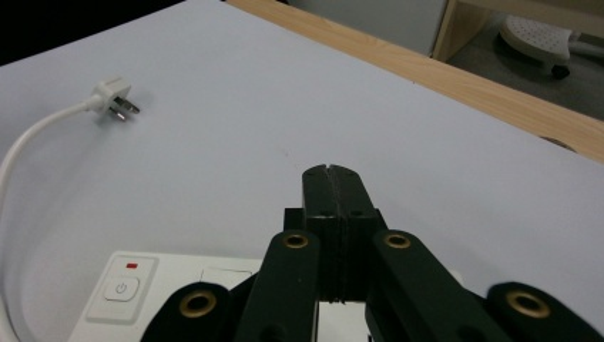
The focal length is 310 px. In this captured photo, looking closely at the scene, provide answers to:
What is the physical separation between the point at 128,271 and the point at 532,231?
0.271 m

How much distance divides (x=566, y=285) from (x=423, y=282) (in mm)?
205

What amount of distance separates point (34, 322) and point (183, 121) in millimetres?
193

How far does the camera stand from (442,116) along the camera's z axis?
12.02 inches

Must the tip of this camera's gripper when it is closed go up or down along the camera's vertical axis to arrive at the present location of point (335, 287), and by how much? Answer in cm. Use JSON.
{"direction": "down", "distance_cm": 2.4}

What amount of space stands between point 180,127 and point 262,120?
8.2cm

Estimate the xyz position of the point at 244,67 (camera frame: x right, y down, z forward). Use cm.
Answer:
(-6.9, -12.5, 37.5)

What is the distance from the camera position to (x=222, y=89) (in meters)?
0.347

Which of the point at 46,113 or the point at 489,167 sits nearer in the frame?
the point at 489,167

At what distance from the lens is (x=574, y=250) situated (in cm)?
21.0

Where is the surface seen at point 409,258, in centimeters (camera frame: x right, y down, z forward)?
(2.3, 1.9, 6.5)

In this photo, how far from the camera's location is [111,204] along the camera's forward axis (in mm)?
246

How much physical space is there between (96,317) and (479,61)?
5.641ft

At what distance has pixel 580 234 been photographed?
21.8 cm

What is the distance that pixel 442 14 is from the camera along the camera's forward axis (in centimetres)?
123.2

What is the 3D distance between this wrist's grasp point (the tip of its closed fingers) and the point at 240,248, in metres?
0.127

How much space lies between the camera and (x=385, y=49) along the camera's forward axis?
0.432 m

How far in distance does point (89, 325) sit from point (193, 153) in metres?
0.154

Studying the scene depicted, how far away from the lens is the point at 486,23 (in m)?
1.613

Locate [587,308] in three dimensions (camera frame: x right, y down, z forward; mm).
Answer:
(172, 83, 186)

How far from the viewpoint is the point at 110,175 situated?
267mm

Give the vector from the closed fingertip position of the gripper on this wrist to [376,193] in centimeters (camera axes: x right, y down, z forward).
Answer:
(5.1, 1.1, 13.4)

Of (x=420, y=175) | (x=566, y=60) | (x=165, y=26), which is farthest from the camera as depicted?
(x=566, y=60)

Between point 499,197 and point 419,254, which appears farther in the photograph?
point 499,197

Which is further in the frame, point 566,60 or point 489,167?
point 566,60

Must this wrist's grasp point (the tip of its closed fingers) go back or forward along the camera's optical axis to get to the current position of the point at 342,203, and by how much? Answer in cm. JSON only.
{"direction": "back", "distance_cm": 3.0}

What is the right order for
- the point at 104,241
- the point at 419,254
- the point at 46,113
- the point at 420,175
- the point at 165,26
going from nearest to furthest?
the point at 419,254 < the point at 104,241 < the point at 420,175 < the point at 46,113 < the point at 165,26
